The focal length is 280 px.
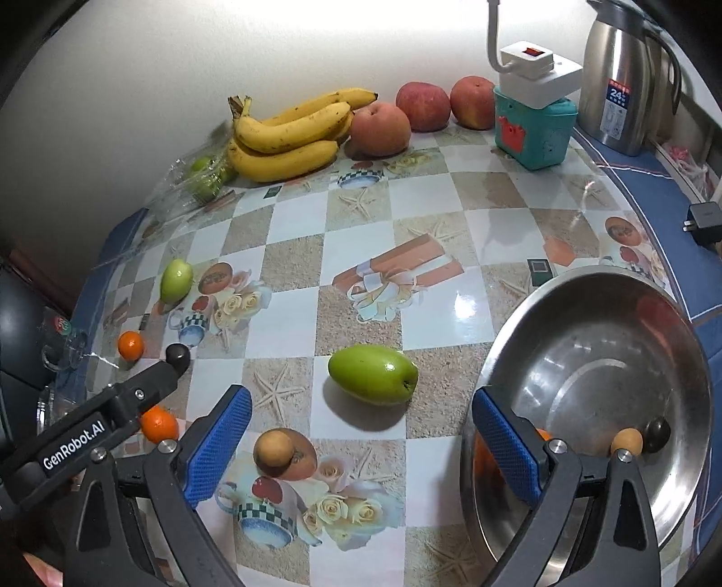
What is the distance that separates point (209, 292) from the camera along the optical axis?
0.27 meters

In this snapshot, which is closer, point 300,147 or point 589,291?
point 589,291

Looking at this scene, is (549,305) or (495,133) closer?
(549,305)

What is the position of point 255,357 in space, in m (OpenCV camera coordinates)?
(-0.089, 0.040, 0.222)

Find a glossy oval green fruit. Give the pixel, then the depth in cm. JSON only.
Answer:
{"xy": [372, 374], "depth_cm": 15.7}

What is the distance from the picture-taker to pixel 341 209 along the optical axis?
10.70 inches

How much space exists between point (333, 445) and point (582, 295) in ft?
0.68

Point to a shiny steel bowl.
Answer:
(600, 334)

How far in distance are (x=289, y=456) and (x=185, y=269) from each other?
0.766 ft

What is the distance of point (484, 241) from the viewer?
0.21 m

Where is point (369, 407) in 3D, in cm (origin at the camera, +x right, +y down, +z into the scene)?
(0.7, 6.6, 18.1)

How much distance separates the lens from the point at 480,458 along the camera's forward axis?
12.7 centimetres

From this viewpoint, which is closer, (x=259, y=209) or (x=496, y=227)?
(x=496, y=227)

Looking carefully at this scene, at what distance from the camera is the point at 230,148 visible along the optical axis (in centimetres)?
32.0

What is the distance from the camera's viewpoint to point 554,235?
0.649ft

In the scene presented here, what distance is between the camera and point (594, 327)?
0.510 ft

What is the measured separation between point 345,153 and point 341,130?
0.03m

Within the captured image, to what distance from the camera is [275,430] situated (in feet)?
0.62

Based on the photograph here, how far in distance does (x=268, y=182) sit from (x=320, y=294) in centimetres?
22.0
